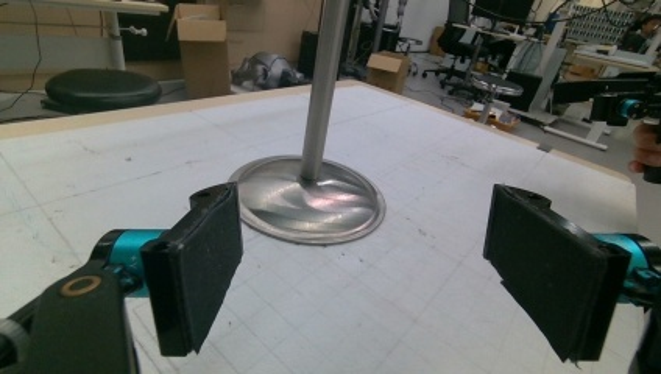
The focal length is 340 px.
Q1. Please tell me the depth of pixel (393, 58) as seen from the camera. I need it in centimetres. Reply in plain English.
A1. 292 centimetres from the camera.

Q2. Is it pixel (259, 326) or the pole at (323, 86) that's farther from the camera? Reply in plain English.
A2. The pole at (323, 86) is the more distant one.

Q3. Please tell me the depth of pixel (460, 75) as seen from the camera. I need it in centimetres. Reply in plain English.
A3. 373 centimetres or so.

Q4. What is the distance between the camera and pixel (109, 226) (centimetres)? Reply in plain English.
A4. That's 24 centimetres.

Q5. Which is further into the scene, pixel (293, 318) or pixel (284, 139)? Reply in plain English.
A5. The farther one is pixel (284, 139).

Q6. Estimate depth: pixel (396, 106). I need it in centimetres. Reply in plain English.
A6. Its depth is about 63 centimetres.

